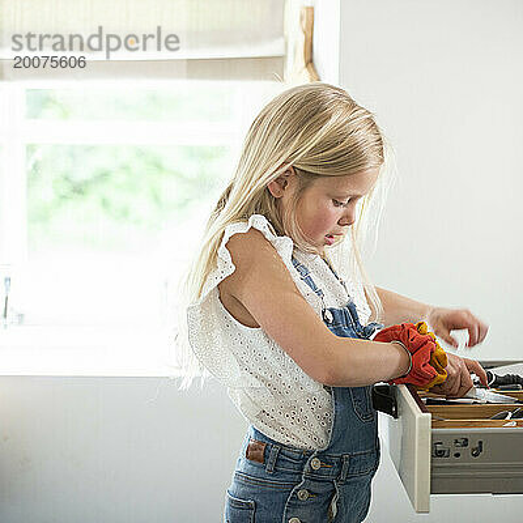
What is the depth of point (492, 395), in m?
1.652
